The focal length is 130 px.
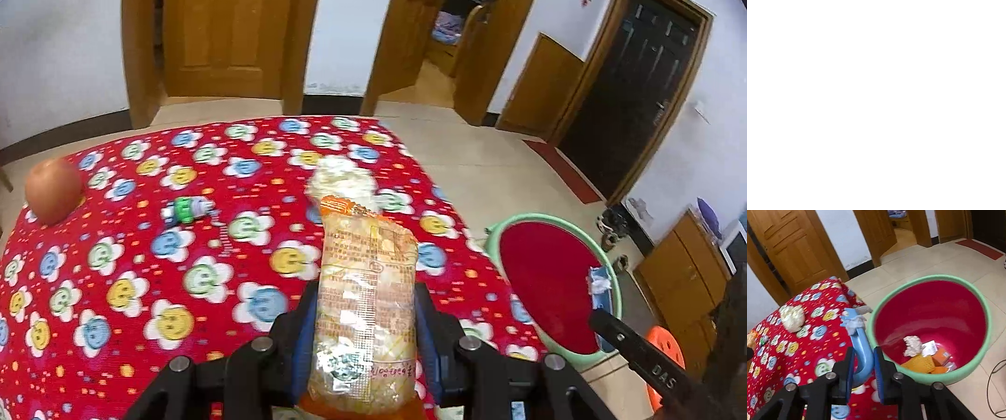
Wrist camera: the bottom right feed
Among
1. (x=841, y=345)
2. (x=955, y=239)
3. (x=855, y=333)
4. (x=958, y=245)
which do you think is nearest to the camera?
(x=855, y=333)

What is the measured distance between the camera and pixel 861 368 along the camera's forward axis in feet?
0.340

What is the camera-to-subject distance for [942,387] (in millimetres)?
66

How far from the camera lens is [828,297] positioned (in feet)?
1.084

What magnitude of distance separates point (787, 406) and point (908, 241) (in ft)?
8.238

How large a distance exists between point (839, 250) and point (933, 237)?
1386mm

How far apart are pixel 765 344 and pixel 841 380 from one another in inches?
14.37

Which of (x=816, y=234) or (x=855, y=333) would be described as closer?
(x=855, y=333)

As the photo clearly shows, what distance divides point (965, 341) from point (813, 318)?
0.386 m

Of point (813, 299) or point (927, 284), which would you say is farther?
point (813, 299)

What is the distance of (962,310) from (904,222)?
10.811 ft

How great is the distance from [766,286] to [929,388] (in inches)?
70.21

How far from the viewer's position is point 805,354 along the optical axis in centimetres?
21.4

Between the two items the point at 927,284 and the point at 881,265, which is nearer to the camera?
the point at 927,284

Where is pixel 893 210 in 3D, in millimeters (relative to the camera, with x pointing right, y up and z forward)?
(614, 3123, 3052)

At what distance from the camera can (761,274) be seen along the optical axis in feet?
3.514

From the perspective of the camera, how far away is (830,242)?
4.016ft

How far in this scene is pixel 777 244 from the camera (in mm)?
1195

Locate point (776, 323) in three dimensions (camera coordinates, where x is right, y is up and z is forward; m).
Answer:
(-0.308, -0.026, 0.331)

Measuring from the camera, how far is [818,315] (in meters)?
0.286

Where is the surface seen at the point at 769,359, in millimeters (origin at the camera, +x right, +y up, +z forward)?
(-253, -108, 228)

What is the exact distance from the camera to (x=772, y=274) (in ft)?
4.273

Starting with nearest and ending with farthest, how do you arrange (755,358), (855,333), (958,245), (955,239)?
(855,333)
(755,358)
(958,245)
(955,239)
